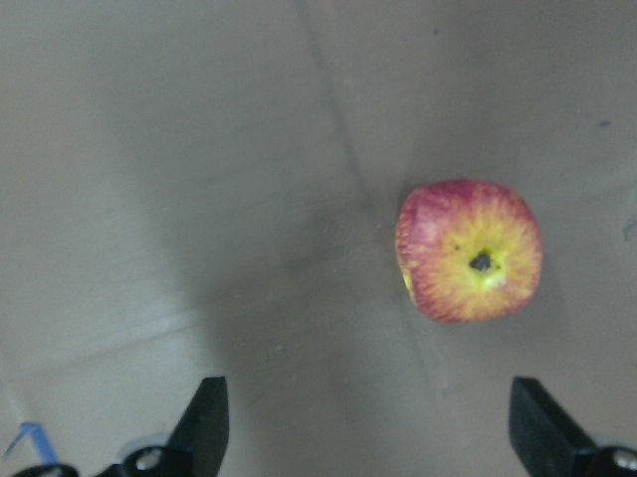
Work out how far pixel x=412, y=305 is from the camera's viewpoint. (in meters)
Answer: ~0.283 meters.
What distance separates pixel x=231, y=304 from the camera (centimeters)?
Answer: ~28.3 centimeters.
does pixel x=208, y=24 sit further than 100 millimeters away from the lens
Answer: Yep.
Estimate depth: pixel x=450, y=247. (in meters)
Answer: ~0.227 meters.
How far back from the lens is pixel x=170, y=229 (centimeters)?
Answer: ~27.5 centimeters.
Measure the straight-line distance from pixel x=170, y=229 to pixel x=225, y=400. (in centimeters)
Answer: ~15.9 centimeters.
